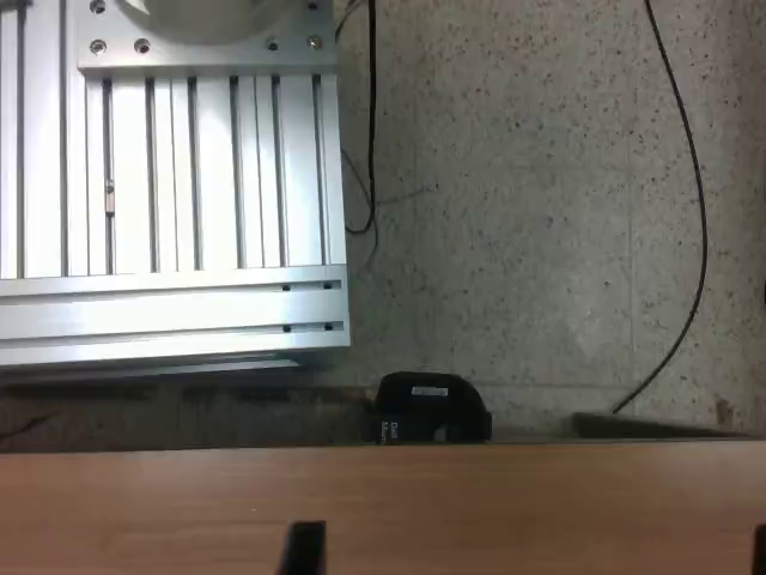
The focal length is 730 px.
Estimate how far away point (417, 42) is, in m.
1.39
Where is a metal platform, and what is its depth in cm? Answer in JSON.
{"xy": [171, 198], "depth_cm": 54.7}
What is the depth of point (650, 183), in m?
1.40
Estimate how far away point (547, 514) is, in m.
0.58
